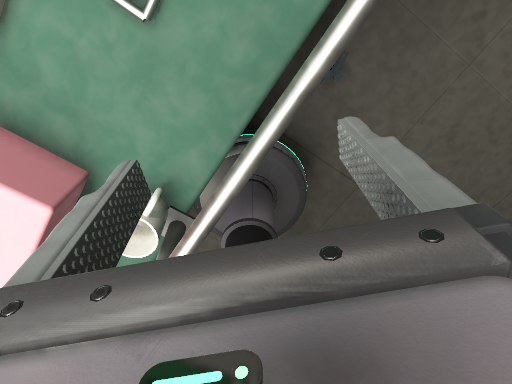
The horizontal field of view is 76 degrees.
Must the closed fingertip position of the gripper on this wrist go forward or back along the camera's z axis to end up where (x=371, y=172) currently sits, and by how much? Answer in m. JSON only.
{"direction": "back", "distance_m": 0.052}

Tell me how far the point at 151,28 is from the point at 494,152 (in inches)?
57.94

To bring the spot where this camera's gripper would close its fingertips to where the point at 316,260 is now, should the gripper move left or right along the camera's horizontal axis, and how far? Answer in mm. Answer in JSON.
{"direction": "right", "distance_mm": 21}

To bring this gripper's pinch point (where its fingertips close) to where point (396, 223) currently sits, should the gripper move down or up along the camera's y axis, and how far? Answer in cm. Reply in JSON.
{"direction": "down", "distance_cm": 2.5}

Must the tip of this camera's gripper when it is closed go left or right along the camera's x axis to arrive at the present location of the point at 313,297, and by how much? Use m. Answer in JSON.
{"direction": "right", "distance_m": 0.019}

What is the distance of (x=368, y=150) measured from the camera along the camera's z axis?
13.5 cm

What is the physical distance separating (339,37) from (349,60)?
0.963 m

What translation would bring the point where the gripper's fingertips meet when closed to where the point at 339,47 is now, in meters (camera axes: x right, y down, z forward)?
(0.096, -0.133, 0.160)

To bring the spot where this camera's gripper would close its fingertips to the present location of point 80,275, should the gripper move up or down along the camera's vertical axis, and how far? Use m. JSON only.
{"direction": "down", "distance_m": 0.038}

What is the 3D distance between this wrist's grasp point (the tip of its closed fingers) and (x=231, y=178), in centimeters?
23.3

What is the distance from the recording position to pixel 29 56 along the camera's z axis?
0.520 metres

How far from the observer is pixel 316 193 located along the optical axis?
1.471 metres

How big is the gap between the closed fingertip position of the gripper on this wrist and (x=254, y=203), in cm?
80.4

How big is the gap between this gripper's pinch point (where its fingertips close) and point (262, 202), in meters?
0.828

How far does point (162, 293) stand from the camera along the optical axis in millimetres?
68

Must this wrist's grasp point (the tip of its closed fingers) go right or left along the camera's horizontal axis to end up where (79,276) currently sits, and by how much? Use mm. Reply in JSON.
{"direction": "left", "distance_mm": 33}

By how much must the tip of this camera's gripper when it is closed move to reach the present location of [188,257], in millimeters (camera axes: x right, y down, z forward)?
(-7, 34, -108)

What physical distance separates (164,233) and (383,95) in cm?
101.3

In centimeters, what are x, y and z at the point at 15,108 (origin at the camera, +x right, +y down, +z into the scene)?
(-40.8, -14.2, 55.8)

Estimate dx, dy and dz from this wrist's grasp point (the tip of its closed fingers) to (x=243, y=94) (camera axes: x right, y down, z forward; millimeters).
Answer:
(-12, -146, 370)
